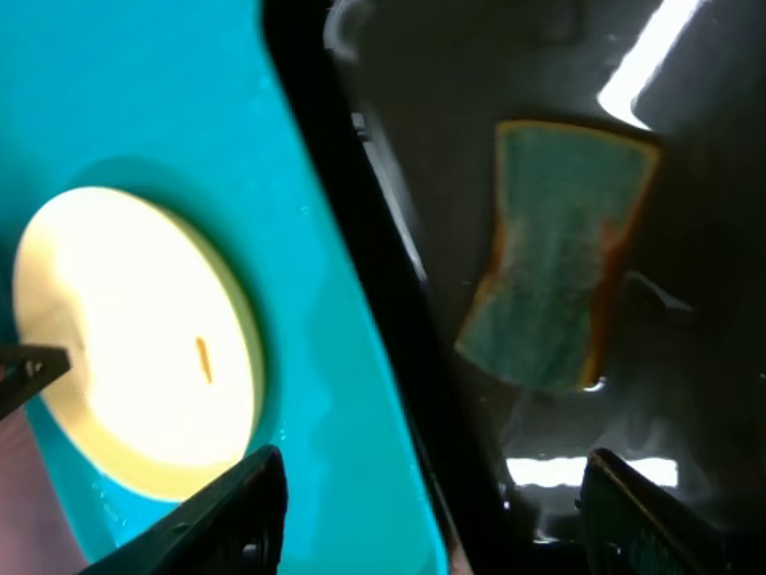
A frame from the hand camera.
- L/R of the yellow plate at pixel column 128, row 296 w.r.t. gripper: Left.
- the green sponge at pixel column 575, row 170 lateral offset from jaws: Right 48 mm.
- the green sponge depth estimate: 174 mm.
- TCP to the yellow plate along tool axis: 200 mm.
